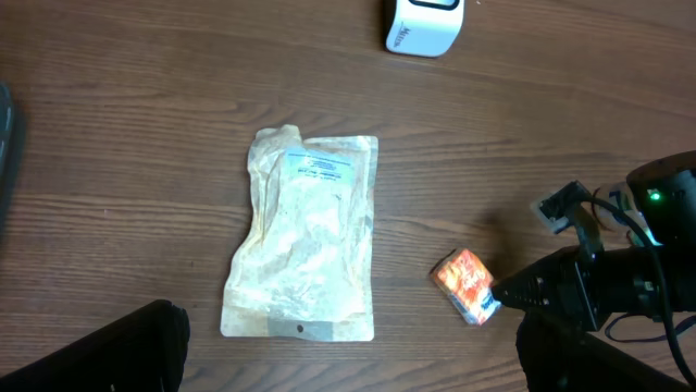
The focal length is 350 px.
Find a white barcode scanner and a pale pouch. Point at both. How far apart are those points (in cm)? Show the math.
White barcode scanner: at (424, 21), depth: about 42.5 cm
Pale pouch: at (298, 292), depth: about 35.6 cm
Offset across the image: about 33.9 cm
Depth offset = 42.5 - 35.6 = 6.9 cm
Straight-line distance = sqrt(offset across the image^2 + depth offset^2) = sqrt(33.9^2 + 6.9^2) = 34.6 cm
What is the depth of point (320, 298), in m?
0.363
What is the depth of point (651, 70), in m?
0.593
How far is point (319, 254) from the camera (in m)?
0.366
